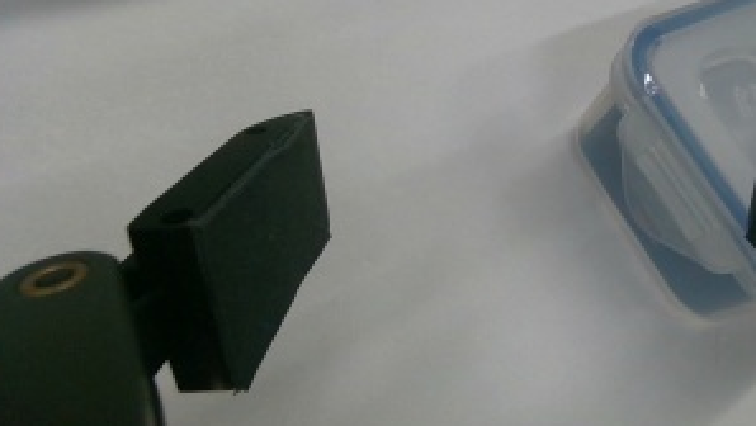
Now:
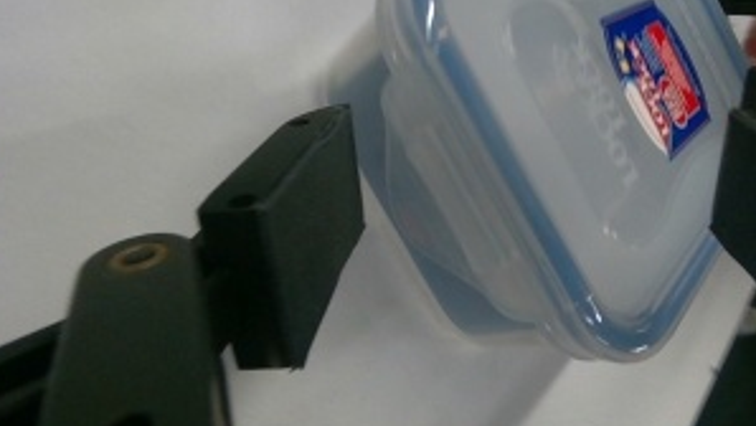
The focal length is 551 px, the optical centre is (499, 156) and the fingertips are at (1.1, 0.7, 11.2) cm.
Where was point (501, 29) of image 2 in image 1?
[695, 79]
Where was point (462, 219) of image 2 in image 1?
[677, 203]
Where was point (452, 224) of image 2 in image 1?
[670, 209]
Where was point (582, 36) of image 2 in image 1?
out of view
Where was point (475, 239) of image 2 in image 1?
[687, 217]
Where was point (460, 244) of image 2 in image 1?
[677, 224]
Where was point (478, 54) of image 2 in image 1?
[679, 97]
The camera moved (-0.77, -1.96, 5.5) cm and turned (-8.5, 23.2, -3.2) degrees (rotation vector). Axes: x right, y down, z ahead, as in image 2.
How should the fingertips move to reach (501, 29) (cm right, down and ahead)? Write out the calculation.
Match in image 1: (695, 79)
Lens distortion: small, but the shift is too small to rely on once the turn is undone
Depth by eye ≈ 9.8 cm
Right of the camera = (x − centre x) × depth / focal length = (501 − 499) × 9.8 / 551 = 0.0 cm
Down from the camera = (y − centre y) × depth / focal length = (29 − 156) × 9.8 / 551 = -2.3 cm
Offset = (right, down, depth) − fingertips = (0.0, -2.3, 9.8) − (1.1, 0.7, 11.2) = (-1.1, -3.0, -1.4) cm
Between the fingers? no
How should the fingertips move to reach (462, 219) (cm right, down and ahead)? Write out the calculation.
Match in image 1: (677, 203)
Lens distortion: small
With the camera's turn undone = (677, 203) rotated by (8.5, -23.2, 3.2) degrees = (447, 123)
Disparity in y = 123 − 219 = -96 px
Pixels from centre = 123 − 156 = -33 px
Depth = (focal length × move down − pixels from centre × move ahead) / disparity = (551 × (-1.96) − (-33) × 5.5) / (-96) = (-1079.96 − (-181.5)) / (-96) = -898.46 / (-96) = 9.4 cm
Right of the camera = (x − centre x) × depth / focal length = (462 − 499) × 9.4 / 551 = -0.6 cm
Down from the camera = (y − centre y) × depth / focal length = (219 − 156) × 9.4 / 551 = 1.1 cm
Offset = (right, down, depth) − fingertips = (-0.6, 1.1, 9.4) − (1.1, 0.7, 11.2) = (-1.7, 0.4, -1.8) cm
Between the fingers? yes
